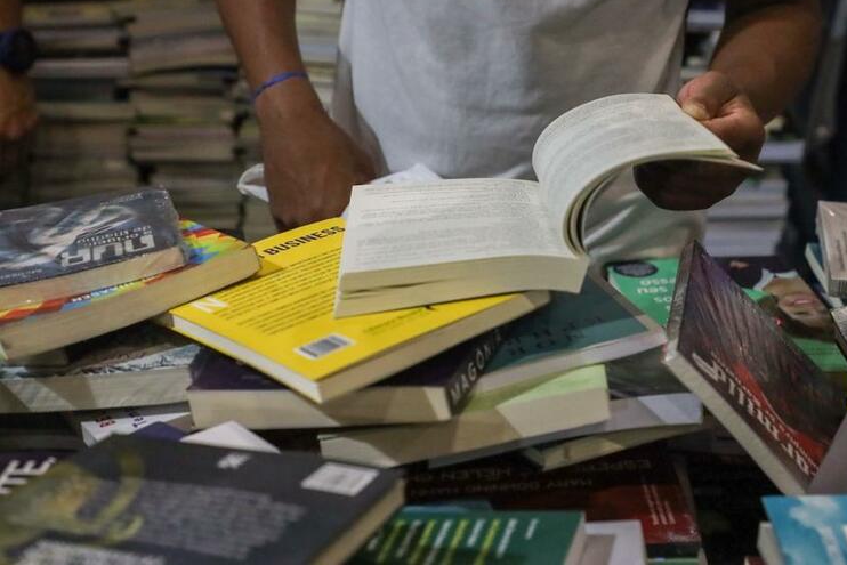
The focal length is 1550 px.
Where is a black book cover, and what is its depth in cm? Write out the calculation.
Pixel: (750, 373)
Opposite edges: (682, 255), (816, 469)
Size in pixels = √((816 − 682)² + (469 − 255)²) = 252 px
True size ≈ 15.6 cm
Depth = focal length × true size / size in pixels = 1550 × 15.6 / 252 = 96.0 cm
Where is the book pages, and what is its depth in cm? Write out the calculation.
Pixel: (448, 224)
Opposite edges: (349, 228), (548, 219)
Size in pixels = √((548 − 349)² + (228 − 219)²) = 199 px
True size ≈ 12.7 cm
Depth = focal length × true size / size in pixels = 1550 × 12.7 / 199 = 98.9 cm
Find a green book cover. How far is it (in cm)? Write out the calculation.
Pixel: (756, 287)
Opposite edges: (610, 266), (831, 323)
Size in pixels = √((831 − 610)² + (323 − 266)²) = 228 px
True size ≈ 17.0 cm
Depth = focal length × true size / size in pixels = 1550 × 17.0 / 228 = 115.6 cm
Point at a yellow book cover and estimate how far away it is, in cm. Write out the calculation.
Pixel: (311, 328)
Opposite edges: (170, 314), (540, 304)
Size in pixels = √((540 − 170)² + (314 − 304)²) = 370 px
True size ≈ 22.0 cm
Depth = focal length × true size / size in pixels = 1550 × 22.0 / 370 = 92.2 cm
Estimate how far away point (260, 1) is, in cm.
135.1
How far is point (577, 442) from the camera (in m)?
0.940
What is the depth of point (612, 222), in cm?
134.9
